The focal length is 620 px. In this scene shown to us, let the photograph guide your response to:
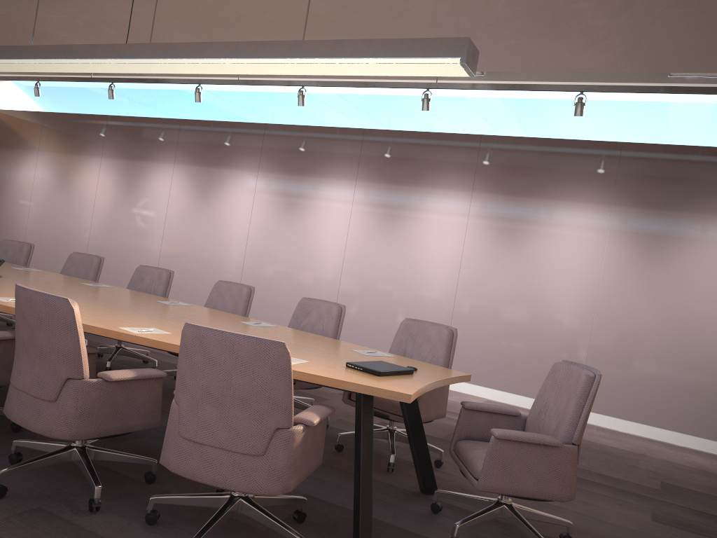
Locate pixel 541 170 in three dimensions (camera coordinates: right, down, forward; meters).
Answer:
(2.07, -1.11, 7.03)

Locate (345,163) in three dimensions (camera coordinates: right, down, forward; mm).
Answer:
(-170, -1380, 8132)

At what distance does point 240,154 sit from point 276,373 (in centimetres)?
689

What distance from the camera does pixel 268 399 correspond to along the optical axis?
8.06 feet

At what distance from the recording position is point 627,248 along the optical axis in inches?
259

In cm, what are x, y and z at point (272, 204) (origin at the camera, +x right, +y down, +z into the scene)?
(-120, -90, 859)

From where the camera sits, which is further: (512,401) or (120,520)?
(512,401)

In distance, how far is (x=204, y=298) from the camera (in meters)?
8.99

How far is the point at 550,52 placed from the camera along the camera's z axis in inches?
184

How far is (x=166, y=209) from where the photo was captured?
9.42 metres

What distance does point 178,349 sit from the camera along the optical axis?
3.11 meters

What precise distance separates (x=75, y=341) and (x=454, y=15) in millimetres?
3216

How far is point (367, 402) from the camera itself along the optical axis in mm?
3091

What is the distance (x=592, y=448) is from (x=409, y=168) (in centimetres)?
388

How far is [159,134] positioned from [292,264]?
3.18m

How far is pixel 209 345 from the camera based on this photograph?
2.46 metres

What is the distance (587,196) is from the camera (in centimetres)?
680

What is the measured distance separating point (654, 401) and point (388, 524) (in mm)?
4317

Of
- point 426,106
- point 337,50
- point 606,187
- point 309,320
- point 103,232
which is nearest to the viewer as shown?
point 337,50

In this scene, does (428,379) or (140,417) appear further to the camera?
(428,379)

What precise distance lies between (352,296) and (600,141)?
3.44 m

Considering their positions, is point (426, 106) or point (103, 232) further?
point (103, 232)

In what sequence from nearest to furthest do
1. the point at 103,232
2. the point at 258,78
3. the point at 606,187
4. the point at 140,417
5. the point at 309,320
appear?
the point at 140,417
the point at 309,320
the point at 606,187
the point at 258,78
the point at 103,232
